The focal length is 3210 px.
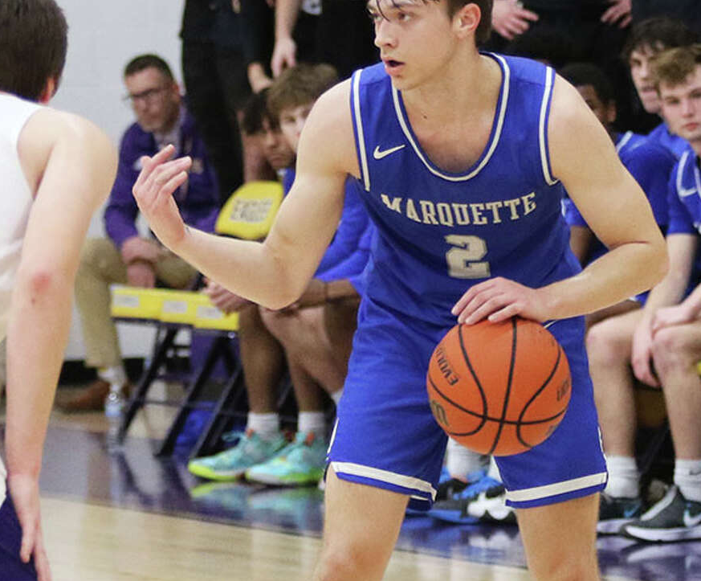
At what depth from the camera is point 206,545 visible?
1095 centimetres

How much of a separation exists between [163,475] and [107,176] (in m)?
9.25

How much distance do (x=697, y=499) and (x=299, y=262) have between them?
4956mm

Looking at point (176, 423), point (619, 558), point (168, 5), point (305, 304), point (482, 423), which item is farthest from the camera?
point (168, 5)

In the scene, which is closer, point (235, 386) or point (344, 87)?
point (344, 87)

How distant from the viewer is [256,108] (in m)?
14.0

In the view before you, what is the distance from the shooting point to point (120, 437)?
1583 cm

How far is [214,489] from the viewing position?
43.5 ft

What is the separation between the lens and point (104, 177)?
190 inches

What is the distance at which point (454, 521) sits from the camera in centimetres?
1180

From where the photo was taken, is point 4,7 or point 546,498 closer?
point 4,7

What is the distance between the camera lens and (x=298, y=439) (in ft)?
44.5

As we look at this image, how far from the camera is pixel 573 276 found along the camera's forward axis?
253 inches

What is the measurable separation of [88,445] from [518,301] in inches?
390

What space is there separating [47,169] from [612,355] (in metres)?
6.90

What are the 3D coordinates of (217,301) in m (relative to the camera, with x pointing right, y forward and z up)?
(-0.55, 13.35, -0.05)

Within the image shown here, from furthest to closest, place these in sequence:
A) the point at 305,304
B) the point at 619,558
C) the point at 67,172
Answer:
1. the point at 305,304
2. the point at 619,558
3. the point at 67,172

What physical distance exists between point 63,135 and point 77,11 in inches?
595

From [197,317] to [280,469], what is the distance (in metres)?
1.57

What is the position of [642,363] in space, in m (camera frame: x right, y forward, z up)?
(1.01, 11.15, -0.25)

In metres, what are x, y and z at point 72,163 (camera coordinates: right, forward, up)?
(-0.41, 4.70, 0.19)

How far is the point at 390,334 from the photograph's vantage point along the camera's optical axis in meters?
6.49

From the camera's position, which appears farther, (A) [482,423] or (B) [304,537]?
(B) [304,537]
